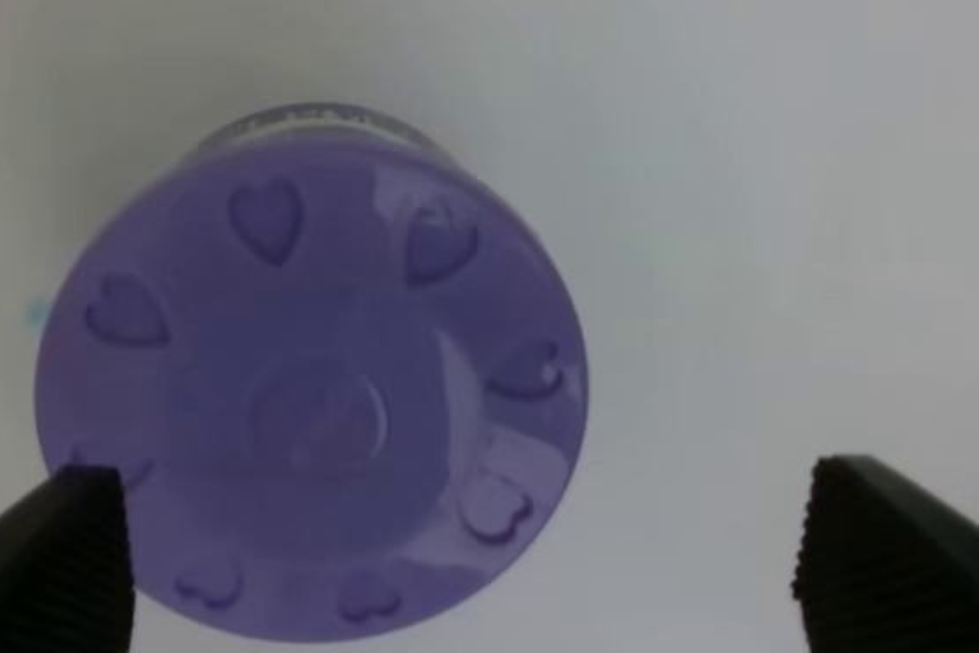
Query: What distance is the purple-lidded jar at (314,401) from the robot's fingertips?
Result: About 2.3 centimeters from the purple-lidded jar at (314,401).
